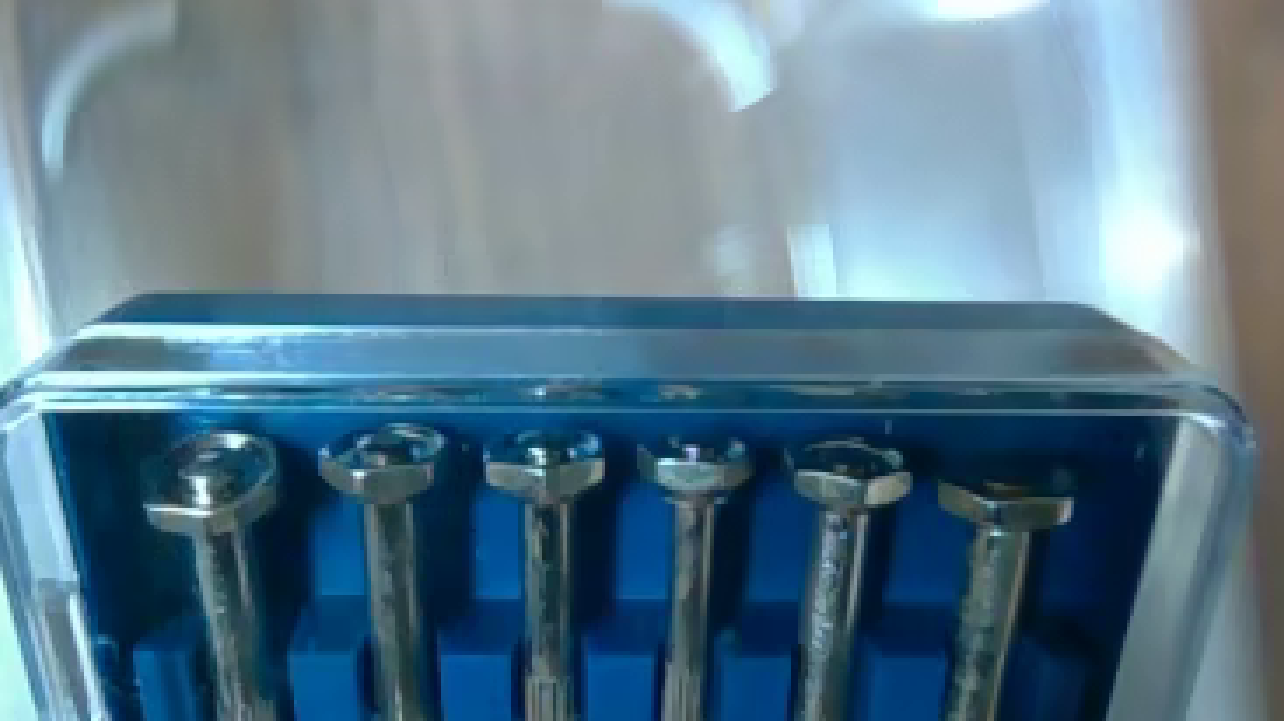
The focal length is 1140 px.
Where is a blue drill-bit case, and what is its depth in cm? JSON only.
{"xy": [1009, 390], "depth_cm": 6.3}
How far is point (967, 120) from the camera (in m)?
0.252
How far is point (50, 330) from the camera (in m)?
0.220
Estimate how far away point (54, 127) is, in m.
0.220
